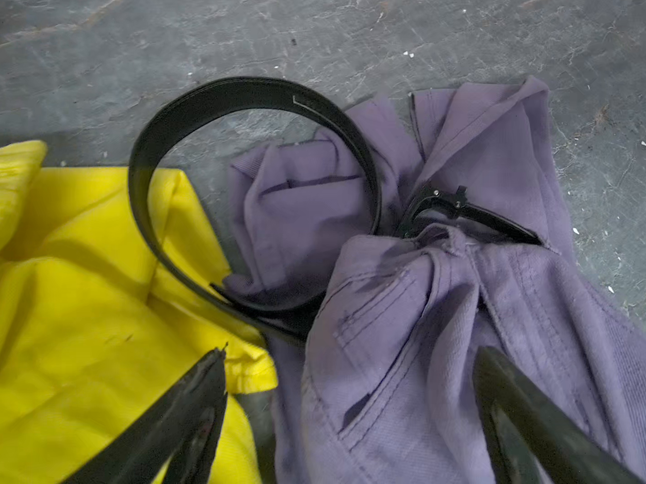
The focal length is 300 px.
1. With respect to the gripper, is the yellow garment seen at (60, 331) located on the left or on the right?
Left, that's it.
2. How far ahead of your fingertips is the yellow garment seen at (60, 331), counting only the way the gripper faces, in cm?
Roughly 7.0 cm ahead of the tips.
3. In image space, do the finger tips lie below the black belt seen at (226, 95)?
Yes.
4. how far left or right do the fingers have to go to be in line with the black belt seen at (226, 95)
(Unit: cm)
It comes to 11.8 cm left.
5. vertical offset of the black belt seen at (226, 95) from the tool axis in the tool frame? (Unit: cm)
Move 4.0 cm up.
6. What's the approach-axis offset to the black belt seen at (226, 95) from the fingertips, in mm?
237 mm more.
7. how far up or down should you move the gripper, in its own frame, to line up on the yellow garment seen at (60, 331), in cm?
You'd move 6.5 cm down.
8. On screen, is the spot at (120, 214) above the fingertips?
Yes.
